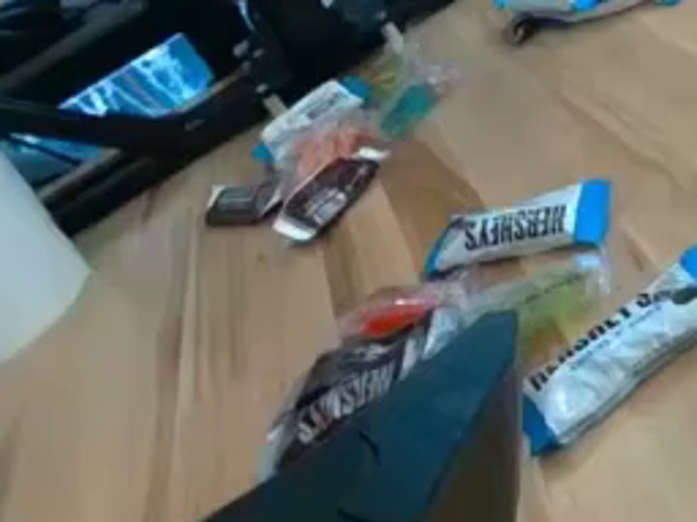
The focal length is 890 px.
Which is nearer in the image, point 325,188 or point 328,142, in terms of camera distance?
point 325,188

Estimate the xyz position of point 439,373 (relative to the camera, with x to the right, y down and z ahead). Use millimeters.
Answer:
(9, 11, 87)

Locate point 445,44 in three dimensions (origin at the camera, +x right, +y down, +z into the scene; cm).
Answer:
(7.1, -16.0, 64.7)

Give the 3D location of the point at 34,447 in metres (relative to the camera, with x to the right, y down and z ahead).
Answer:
(-0.156, 0.095, 0.516)

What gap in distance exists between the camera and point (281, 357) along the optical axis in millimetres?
439

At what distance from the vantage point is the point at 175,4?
45.86 inches

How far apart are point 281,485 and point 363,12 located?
0.683m

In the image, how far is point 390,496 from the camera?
64mm

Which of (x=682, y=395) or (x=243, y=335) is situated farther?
(x=243, y=335)

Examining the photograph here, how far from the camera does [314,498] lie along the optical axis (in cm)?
6.5

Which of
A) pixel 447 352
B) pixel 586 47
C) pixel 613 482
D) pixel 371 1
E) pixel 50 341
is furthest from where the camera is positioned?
pixel 371 1

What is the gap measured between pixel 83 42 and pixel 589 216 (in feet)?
3.200

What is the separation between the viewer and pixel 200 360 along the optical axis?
19.11 inches

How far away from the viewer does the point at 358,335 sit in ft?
1.299

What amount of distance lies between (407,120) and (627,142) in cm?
19.4

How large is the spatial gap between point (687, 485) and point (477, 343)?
0.184m

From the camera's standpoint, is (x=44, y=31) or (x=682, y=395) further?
(x=44, y=31)

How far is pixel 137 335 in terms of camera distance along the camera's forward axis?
21.66 inches

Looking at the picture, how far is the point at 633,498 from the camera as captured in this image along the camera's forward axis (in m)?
0.255

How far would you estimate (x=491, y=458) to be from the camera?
83 millimetres

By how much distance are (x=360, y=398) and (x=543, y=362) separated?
0.229 feet

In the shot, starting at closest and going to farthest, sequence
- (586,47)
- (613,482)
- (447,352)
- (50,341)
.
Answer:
(447,352) < (613,482) < (586,47) < (50,341)

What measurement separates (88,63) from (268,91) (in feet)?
1.861
